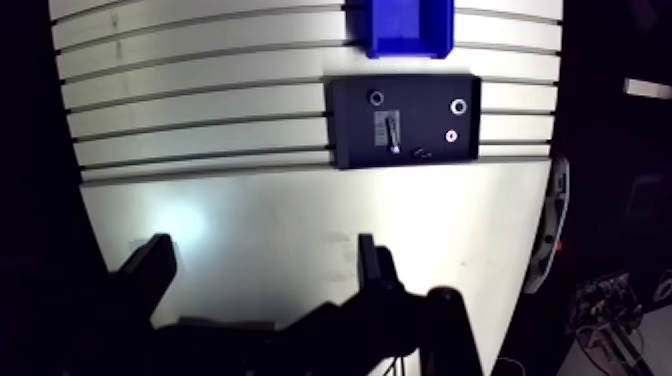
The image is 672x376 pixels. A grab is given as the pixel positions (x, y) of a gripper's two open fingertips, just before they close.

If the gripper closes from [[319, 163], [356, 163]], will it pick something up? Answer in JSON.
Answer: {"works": false, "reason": "finger_hits_object"}

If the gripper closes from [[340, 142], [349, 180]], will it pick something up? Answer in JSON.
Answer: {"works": false, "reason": "finger_hits_object"}

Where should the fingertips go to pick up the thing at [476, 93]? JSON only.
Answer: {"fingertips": [[395, 64], [397, 91]]}

